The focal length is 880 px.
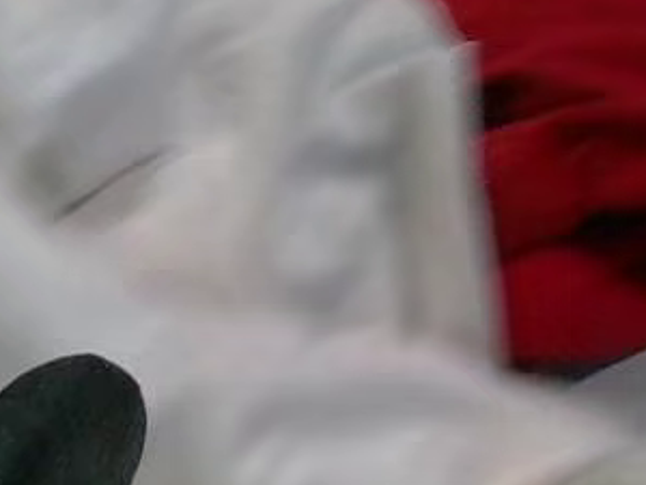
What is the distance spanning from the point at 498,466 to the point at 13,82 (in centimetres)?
14.9

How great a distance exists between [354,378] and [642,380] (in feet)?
0.262

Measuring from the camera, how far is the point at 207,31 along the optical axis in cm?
27.2

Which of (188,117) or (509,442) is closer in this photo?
(509,442)

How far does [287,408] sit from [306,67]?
118 millimetres

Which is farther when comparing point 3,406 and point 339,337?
point 339,337

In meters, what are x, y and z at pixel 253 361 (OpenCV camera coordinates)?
(-0.014, 0.024, 0.178)

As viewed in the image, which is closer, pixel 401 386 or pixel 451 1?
pixel 401 386

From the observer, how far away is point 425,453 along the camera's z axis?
156mm

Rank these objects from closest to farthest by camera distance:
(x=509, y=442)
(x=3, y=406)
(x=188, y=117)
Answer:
(x=3, y=406)
(x=509, y=442)
(x=188, y=117)

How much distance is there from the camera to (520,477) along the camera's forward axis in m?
0.153

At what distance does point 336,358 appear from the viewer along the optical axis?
193 mm

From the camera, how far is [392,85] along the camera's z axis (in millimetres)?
229

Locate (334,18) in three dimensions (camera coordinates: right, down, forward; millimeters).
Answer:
(4, -65, 268)

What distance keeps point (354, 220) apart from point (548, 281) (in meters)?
0.048

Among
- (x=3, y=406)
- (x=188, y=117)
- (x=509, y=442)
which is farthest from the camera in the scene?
(x=188, y=117)

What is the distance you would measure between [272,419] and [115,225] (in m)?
0.087

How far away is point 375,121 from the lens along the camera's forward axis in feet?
0.737

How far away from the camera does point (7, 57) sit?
0.232 metres

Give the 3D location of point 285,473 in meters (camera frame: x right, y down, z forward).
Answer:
(-0.006, 0.039, 0.145)

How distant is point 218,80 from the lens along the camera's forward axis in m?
0.252

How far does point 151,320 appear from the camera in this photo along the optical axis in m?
0.187

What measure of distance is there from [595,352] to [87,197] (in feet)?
0.437
